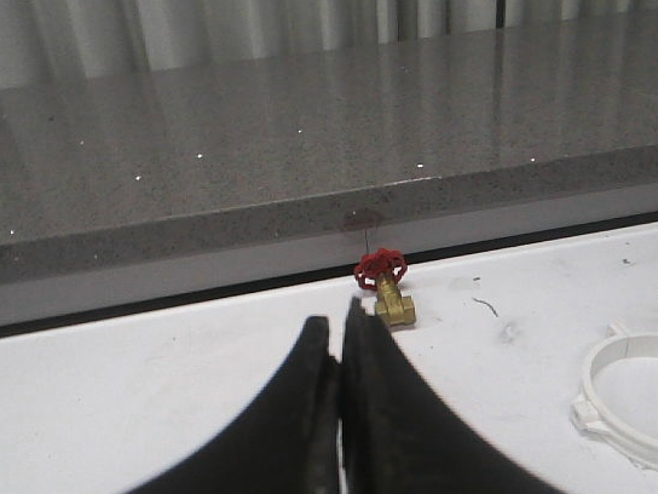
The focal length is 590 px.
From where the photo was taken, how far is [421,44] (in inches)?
43.14

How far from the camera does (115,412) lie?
1.574 feet

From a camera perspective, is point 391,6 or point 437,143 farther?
point 391,6

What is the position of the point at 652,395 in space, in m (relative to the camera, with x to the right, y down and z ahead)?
(0.235, 0.107, 0.432)

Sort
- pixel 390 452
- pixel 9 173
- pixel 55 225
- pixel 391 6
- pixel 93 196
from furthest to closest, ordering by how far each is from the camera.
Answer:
pixel 391 6, pixel 9 173, pixel 93 196, pixel 55 225, pixel 390 452

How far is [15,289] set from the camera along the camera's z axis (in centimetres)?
57.3

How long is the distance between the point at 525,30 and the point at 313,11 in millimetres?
402

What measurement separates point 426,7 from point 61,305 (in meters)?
0.86

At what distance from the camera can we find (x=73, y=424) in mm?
474

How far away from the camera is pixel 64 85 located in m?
1.08

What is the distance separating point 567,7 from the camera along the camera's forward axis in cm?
114.8

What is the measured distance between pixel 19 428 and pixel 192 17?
82.6 centimetres

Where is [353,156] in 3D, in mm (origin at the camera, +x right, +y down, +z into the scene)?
(27, -98, 641)

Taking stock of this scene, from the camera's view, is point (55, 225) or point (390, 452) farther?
point (55, 225)

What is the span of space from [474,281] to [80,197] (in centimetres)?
40.9

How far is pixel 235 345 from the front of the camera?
1.756 feet

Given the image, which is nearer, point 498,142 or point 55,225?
point 55,225

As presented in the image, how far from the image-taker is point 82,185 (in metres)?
0.65

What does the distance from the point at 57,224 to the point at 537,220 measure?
1.567ft

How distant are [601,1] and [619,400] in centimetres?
100.5

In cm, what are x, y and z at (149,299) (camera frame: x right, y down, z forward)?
(-17.9, 5.2, 60.2)

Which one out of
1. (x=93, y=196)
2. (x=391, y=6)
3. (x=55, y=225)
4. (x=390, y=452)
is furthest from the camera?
(x=391, y=6)

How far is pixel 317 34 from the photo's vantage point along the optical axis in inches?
44.15
